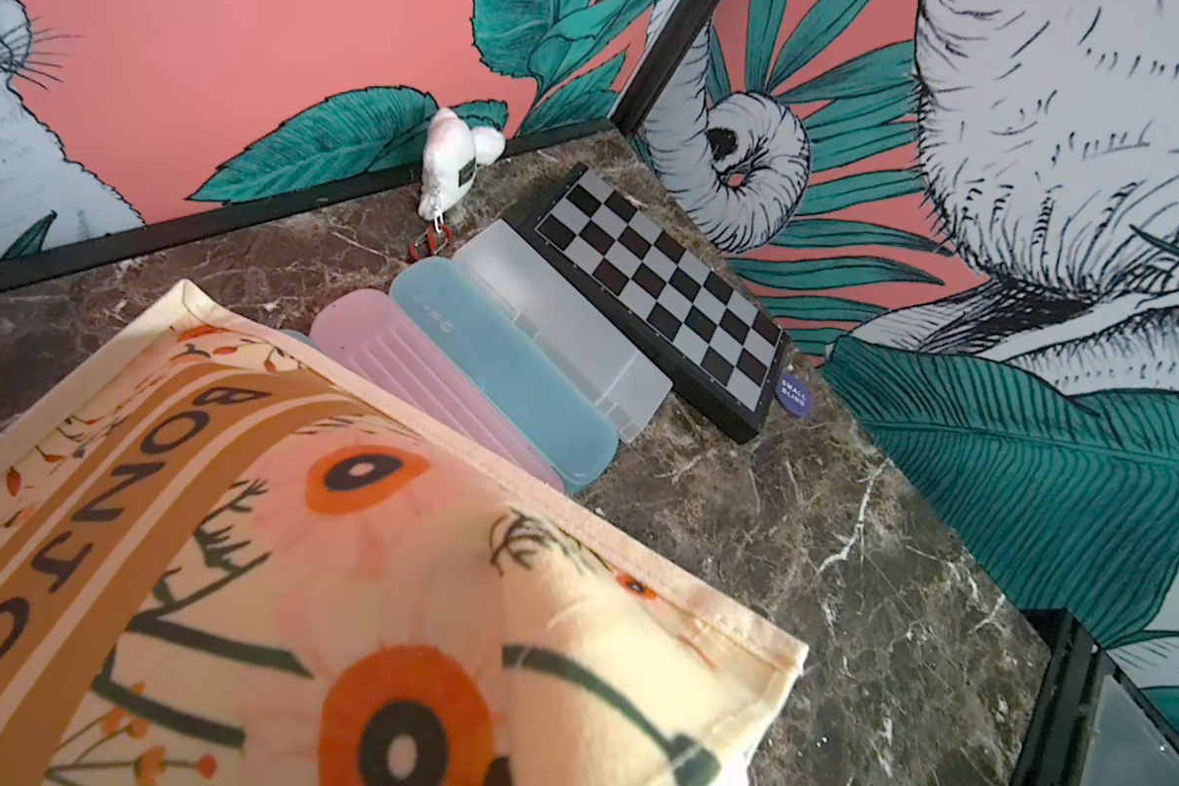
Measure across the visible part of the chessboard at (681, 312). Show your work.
Physical size ≈ 28.0 cm
Opposite edges: (558, 189), (769, 400)
Size in pixels = √((769 − 558)² + (400 − 189)²) = 298 px
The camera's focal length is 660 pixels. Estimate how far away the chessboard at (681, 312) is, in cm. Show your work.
Distance = focal length × physical size ÷ size in pixels = 660 × 28.0 ÷ 298 = 62.0 cm
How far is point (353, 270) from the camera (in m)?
0.537
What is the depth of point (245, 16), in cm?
42.9
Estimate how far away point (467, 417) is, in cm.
49.2
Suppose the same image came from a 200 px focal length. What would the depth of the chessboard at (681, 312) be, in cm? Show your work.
Distance = focal length × physical size ÷ size in pixels = 200 × 28.0 ÷ 298 = 18.8 cm
